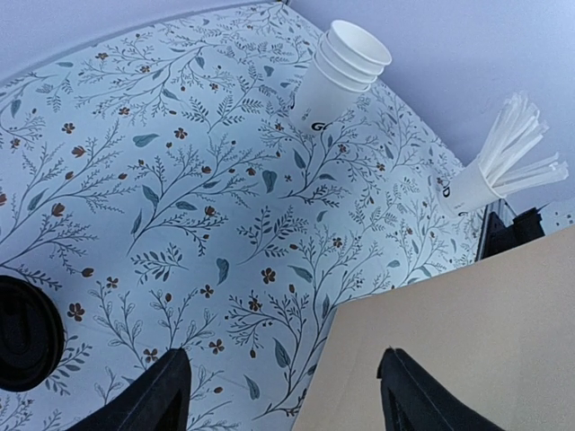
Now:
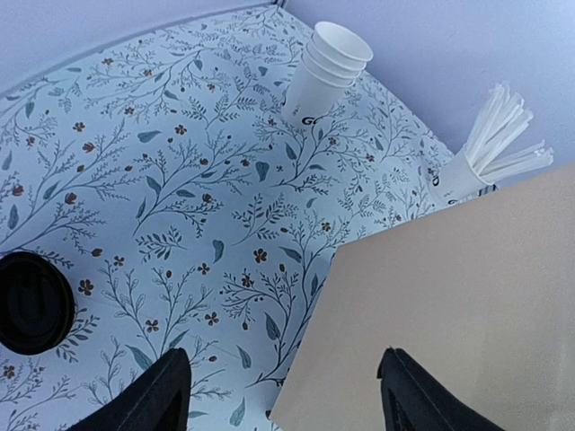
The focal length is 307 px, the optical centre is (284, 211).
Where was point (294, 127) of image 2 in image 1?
[302, 132]
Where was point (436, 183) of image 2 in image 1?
[446, 194]
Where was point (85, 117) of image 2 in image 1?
[76, 117]
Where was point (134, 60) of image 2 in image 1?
[130, 55]
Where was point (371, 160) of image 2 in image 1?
[382, 169]
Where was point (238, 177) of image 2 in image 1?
[244, 187]
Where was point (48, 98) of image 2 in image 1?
[35, 95]
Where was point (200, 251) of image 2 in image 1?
[203, 272]
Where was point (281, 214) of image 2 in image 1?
[290, 228]
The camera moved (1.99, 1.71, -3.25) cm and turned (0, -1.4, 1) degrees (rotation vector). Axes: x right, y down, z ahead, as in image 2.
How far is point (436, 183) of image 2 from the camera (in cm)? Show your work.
Match in image 1: (446, 194)
Lens distortion: too large to triangulate
Depth by eye ≈ 52.5 cm
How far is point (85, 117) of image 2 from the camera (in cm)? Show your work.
Match in image 1: (76, 117)
Lens distortion: too large to triangulate
Depth by eye ≈ 34.0 cm
